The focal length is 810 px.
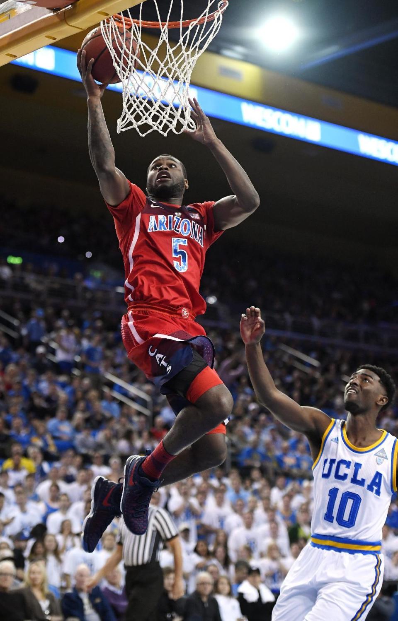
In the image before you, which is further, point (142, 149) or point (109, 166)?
point (142, 149)

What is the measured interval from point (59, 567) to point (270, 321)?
11.2 m

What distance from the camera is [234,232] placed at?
2228 centimetres

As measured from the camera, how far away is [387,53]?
15.2m

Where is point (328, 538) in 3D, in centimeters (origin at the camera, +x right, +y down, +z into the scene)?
(74, 131, 463)

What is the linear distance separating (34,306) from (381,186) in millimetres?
8339

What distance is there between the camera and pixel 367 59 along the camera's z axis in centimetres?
1544

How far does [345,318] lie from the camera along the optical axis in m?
20.7

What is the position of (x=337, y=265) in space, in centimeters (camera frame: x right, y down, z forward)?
(386, -127, 2262)

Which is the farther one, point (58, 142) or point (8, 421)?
point (58, 142)

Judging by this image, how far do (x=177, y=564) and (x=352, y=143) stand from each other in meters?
10.0

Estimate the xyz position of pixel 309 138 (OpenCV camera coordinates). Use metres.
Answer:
(1.98, -3.10, 14.53)

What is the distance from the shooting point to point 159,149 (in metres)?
16.8

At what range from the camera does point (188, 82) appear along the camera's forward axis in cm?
454

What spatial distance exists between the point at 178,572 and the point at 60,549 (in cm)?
163

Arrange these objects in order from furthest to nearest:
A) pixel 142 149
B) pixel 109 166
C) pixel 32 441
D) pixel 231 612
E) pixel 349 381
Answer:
pixel 142 149, pixel 32 441, pixel 231 612, pixel 349 381, pixel 109 166

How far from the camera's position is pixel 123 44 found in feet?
13.9

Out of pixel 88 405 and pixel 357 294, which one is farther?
pixel 357 294

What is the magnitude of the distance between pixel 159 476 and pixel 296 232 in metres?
19.1

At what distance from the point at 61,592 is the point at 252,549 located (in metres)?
2.81

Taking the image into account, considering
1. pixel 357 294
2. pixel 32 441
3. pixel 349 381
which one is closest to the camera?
pixel 349 381

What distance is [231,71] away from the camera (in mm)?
13992

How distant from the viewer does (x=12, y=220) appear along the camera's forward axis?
18.0 meters
